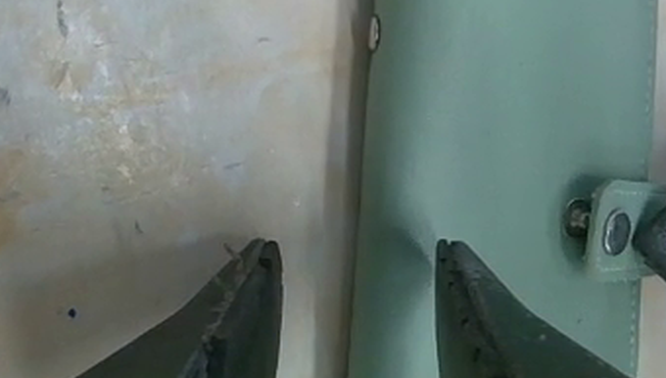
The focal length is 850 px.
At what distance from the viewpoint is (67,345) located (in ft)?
0.451

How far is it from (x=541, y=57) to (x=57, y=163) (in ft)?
0.305

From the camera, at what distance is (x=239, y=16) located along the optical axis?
146 millimetres

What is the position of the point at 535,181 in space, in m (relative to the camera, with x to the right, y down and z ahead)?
(0.041, -0.002, 0.169)

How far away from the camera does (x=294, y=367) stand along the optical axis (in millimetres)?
162

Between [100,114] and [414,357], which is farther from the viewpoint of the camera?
[414,357]

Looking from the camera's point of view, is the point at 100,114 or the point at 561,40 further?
the point at 561,40

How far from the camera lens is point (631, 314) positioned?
0.633 ft

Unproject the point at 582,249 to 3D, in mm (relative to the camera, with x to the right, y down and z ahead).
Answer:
(53, 13, 179)

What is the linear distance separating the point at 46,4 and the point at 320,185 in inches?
2.32

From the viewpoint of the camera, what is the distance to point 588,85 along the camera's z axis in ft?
0.573

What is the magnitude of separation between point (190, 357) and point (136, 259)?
0.052 m

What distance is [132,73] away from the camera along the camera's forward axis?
0.137 meters

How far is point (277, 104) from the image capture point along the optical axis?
15.3 cm

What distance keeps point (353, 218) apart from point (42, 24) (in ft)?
0.224

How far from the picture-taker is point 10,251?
0.427 ft

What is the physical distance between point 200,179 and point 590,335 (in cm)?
9.5

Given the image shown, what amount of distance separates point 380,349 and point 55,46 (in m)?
0.079

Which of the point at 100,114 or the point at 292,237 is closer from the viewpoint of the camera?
the point at 100,114

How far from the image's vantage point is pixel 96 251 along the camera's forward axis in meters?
0.138

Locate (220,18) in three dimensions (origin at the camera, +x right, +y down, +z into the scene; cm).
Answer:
(-1.9, -2.9, 14.4)
